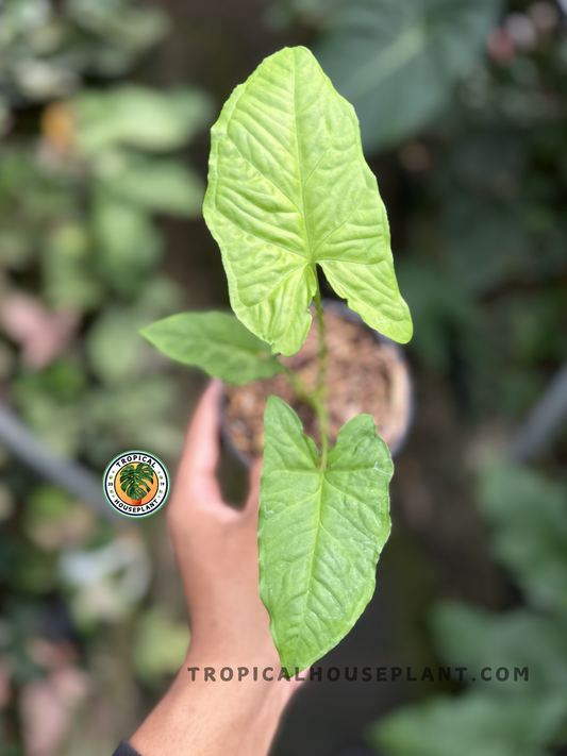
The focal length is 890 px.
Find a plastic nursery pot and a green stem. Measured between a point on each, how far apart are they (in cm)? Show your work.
Plastic nursery pot: at (347, 385), depth ~ 61.1 cm
Green stem: at (320, 385), depth ~ 49.1 cm
Difference across the image ~ 2.3 cm
Depth difference = 61.1 - 49.1 = 12.0 cm
Total distance = sqrt(difference across the image**2 + depth difference**2) = sqrt(2.3**2 + 12.0**2) = 12.2 cm
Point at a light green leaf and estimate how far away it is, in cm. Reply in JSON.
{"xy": [297, 204], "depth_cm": 37.7}
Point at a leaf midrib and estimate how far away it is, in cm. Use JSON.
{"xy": [298, 165], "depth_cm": 37.0}
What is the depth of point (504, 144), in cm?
83.5
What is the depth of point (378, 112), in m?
0.71
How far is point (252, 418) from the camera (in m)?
0.59
